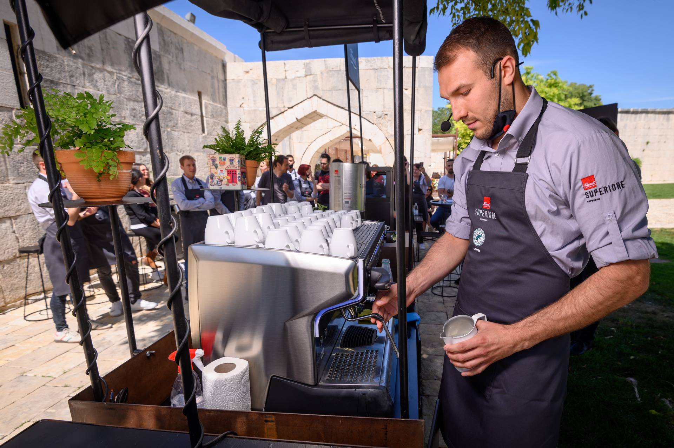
Query: Does the canopy pole at (166, 218) lie farther from the camera than the white paper towel roll? Answer yes or no.
Result: No.
Query: What's the depth of pixel (223, 286) in this frame?
Result: ~1.75 m.
Query: Where along the depth axis is pixel (494, 236), counting from the camera?
Result: ~1.76 m.
Query: What's the z-distance of pixel (282, 374) from the camera?
Result: ~1.73 m.
Query: Distance, the canopy pole at (166, 218) to the white paper towel roll at (227, 385)?
Result: ~0.83 m.
